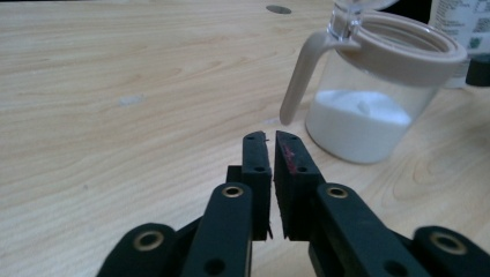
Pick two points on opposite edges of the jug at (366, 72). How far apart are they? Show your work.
Actual size ≈ 11.5 cm
Opposite edges: (314, 140), (409, 19)
Size in pixels = √((409 − 314)² + (140 − 19)²) = 154 px
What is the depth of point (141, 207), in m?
0.15
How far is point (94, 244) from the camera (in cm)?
13.4
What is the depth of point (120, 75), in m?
0.25
